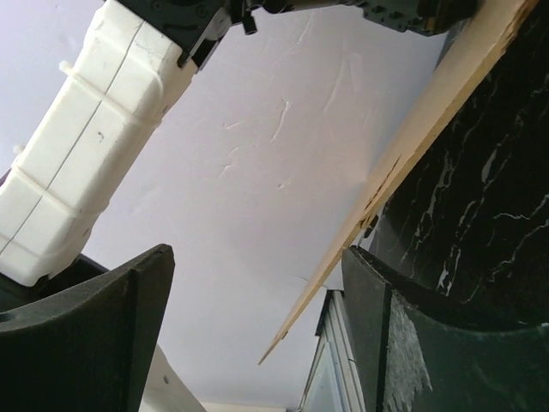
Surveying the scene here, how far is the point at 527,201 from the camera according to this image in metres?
0.240

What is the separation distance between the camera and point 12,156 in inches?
18.65

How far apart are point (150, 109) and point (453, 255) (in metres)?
0.261

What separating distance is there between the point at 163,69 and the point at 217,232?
1.105 feet

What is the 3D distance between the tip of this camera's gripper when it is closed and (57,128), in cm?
15.6

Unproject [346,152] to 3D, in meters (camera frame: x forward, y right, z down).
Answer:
(0.479, 0.093, -0.069)

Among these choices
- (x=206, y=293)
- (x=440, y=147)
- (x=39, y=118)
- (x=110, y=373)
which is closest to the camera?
(x=110, y=373)

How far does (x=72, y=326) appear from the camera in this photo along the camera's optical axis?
74 mm

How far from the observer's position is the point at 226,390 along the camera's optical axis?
2.265ft

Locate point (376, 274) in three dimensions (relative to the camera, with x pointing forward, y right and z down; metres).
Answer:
(0.105, 0.029, 0.019)

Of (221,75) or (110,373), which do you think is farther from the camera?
(221,75)

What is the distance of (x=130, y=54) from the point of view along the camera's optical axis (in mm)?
213

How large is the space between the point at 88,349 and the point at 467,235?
29.1 cm

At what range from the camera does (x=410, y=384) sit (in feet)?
0.254

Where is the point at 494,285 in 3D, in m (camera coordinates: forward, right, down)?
(0.258, 0.154, 0.056)

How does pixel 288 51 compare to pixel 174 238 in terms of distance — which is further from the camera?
pixel 174 238

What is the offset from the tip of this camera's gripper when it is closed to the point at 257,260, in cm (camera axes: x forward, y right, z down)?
(40.8, -1.8, 6.2)

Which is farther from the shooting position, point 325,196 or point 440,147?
point 325,196

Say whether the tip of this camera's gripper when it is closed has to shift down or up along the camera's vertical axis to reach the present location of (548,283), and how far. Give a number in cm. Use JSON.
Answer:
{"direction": "down", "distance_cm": 2.6}

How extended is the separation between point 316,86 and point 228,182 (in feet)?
0.545

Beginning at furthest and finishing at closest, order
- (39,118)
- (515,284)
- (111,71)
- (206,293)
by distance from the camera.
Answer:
(206,293)
(39,118)
(515,284)
(111,71)

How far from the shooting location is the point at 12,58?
1.382 feet

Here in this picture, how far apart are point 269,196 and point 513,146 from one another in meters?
0.305

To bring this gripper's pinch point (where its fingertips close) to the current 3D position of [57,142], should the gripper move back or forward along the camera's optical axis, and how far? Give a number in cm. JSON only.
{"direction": "forward", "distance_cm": 7.3}

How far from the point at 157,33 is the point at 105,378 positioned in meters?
0.187

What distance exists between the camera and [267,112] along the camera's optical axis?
17.94 inches

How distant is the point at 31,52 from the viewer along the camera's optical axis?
0.419 metres
